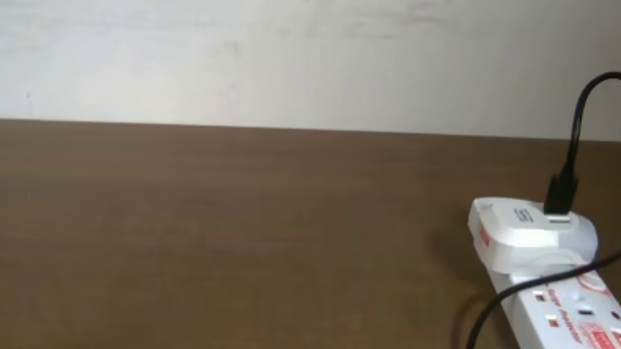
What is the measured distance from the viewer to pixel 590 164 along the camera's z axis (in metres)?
0.59

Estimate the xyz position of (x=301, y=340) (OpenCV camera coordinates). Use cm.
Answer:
(-0.7, 10.7, 32.9)

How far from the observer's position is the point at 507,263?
0.36 m

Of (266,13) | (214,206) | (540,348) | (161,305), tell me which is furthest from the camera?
(266,13)

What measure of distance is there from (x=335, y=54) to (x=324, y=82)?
35 mm

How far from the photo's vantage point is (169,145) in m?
0.57

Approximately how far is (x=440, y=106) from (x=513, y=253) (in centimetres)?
29.6

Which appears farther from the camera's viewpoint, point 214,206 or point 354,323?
point 214,206

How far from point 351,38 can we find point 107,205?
319mm

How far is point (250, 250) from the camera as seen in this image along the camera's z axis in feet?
1.34

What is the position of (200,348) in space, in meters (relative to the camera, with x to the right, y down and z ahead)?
(-0.070, 0.110, 0.314)

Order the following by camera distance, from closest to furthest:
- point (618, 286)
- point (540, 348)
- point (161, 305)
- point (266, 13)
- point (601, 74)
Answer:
point (540, 348)
point (161, 305)
point (618, 286)
point (266, 13)
point (601, 74)

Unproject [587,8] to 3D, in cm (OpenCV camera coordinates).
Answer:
(28.1, -17.0, 57.0)

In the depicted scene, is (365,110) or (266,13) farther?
(365,110)

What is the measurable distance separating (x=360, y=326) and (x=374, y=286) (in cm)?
4.4

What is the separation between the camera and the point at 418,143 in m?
0.61

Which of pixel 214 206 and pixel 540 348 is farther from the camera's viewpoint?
pixel 214 206

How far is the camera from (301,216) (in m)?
0.46

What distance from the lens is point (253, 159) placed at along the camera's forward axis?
0.55 metres

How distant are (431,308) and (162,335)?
184 millimetres

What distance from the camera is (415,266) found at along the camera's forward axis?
0.41m

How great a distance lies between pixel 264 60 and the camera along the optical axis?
590 mm

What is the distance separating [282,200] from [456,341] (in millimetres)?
203
